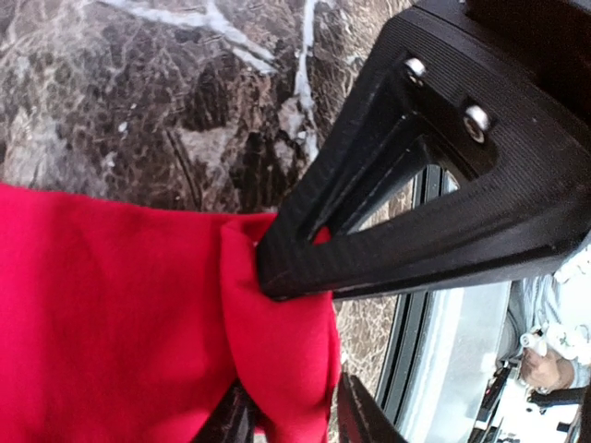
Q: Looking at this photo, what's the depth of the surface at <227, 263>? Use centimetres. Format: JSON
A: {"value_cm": 8}
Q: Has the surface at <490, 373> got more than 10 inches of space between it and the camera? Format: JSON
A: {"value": true}
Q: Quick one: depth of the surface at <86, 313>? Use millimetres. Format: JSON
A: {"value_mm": 60}
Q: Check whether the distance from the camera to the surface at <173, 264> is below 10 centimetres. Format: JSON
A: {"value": true}
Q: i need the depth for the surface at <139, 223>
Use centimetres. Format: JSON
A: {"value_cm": 7}
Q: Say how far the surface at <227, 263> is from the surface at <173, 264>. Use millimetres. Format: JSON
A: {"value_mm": 14}
